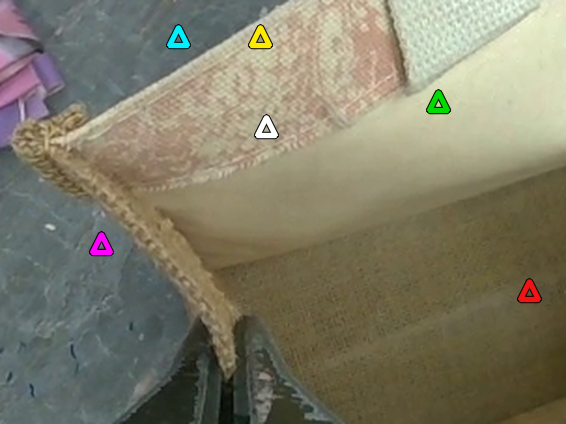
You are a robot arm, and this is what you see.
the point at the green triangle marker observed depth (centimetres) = 16.8
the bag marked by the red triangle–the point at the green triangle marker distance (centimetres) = 23.0
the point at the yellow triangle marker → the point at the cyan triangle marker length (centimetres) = 27.2
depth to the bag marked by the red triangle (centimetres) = 37.0
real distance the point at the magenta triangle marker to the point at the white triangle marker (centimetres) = 24.4
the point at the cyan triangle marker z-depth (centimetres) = 39.7
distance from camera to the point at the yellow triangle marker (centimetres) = 13.7
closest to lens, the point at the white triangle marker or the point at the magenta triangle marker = point at the white triangle marker
